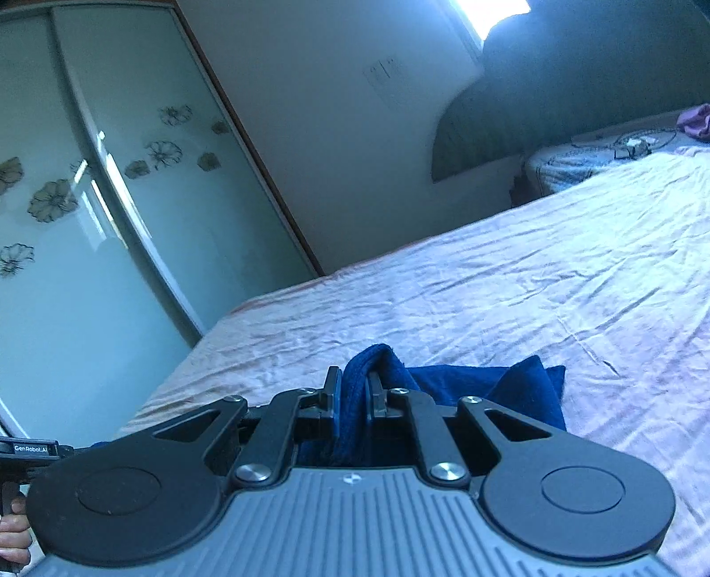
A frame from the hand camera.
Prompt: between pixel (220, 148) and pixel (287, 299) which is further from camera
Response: Pixel (220, 148).

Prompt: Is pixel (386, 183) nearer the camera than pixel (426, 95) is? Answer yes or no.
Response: No.

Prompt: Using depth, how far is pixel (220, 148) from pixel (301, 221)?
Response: 0.55 metres.

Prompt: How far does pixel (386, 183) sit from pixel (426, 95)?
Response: 0.43 metres.

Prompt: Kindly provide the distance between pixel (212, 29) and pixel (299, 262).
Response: 1.37 metres.

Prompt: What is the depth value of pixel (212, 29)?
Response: 1.17 metres.

